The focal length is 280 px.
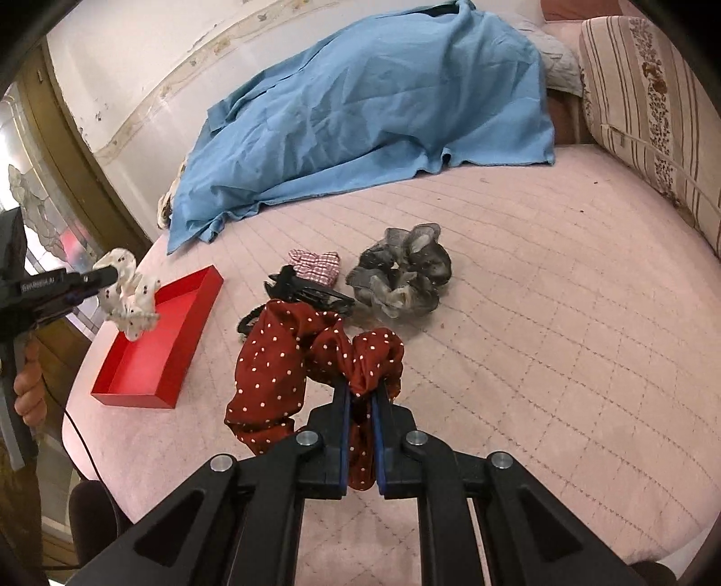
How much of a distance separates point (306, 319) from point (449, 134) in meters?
0.517

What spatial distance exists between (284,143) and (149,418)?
0.551m

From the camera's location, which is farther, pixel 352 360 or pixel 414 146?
pixel 414 146

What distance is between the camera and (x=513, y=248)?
0.264m

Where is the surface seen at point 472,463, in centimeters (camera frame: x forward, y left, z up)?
(6.9, -3.5, -4.6)

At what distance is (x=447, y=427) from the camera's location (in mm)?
175

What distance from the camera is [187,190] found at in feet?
1.999

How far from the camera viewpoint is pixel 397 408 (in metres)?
0.099

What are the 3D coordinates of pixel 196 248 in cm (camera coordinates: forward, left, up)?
(58.2, 38.9, 15.4)

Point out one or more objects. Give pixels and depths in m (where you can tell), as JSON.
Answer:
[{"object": "grey sheer scrunchie", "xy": [400, 271], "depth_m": 0.243}, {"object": "pink checked scrunchie", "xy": [315, 264], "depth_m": 0.313}, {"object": "pink quilted bed", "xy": [540, 338], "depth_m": 0.189}, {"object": "striped cushion", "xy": [653, 113]}, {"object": "tray", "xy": [162, 334], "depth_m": 0.381}, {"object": "dark red polka-dot scrunchie", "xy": [279, 361], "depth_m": 0.113}]

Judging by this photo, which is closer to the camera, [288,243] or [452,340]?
[452,340]

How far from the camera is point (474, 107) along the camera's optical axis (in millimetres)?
392

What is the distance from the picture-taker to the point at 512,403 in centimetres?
16.7

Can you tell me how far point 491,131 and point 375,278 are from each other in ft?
1.438

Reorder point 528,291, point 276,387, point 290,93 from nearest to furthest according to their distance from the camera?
1. point 276,387
2. point 528,291
3. point 290,93

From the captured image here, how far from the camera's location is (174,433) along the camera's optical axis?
24.1 cm

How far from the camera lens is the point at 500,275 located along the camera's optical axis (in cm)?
24.7

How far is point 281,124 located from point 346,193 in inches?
8.80
